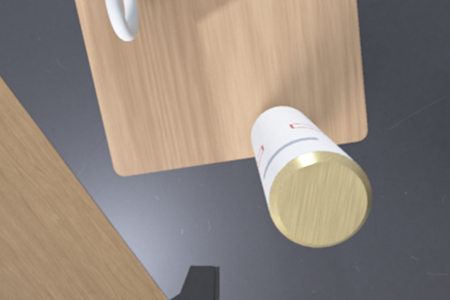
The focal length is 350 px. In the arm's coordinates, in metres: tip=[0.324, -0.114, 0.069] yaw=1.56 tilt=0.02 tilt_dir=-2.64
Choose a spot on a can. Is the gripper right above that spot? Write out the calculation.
Can: pixel (309, 180)
Spot straight below the gripper: (324, 203)
Error right in the image: about -0.008 m
Error up in the image: about 0.013 m
Image right, in the arm's axes = (cos(yaw), sin(yaw)) = (cos(1.56), sin(1.56)) = (0.011, 1.000)
Image up, in the arm's axes = (-sin(yaw), cos(yaw)) = (-1.000, 0.011)
Move = error right * image right + error up * image up = -0.008 * (0.011, 1.000) + 0.013 * (-1.000, 0.011) = (-0.013, -0.008) m
Goal = tip + move = (0.324, -0.114) + (-0.013, -0.008) = (0.311, -0.122) m
Distance to move = sqrt((-0.013)^2 + (-0.008)^2) = 0.015 m
Lined up (within 0.02 m)? 0.015 < 0.02, so yes
